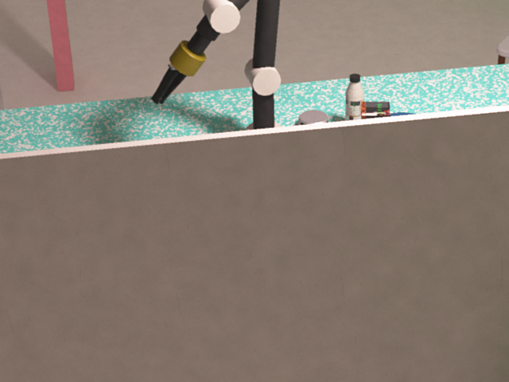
(1) Depth reading at point (387, 123)?
Solution: Around 2.52 metres.
(2) i need the depth for point (91, 213)
Solution: Around 2.53 metres.
(3) Could you check which is nearer to the camera, the bottle near (354, 99) or point (466, 313)?
Solution: Point (466, 313).
(4) What's the depth to point (438, 130)?
Solution: Around 2.54 metres.
(5) What distance separates point (306, 200) from the camera?
Solution: Around 2.59 metres.
(6) What's the camera depth reading for point (499, 337)?
Solution: Around 2.86 metres.
